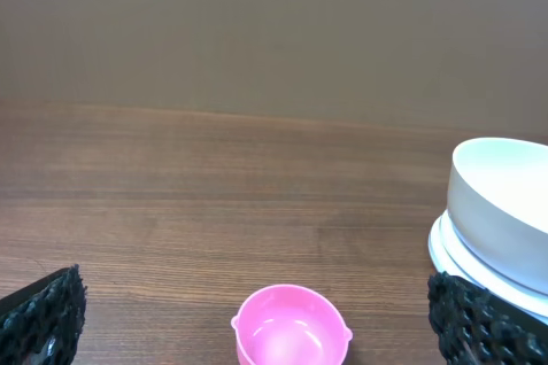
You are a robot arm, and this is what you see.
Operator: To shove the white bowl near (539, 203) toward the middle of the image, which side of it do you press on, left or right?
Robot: right
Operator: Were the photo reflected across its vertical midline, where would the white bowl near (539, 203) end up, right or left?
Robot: left
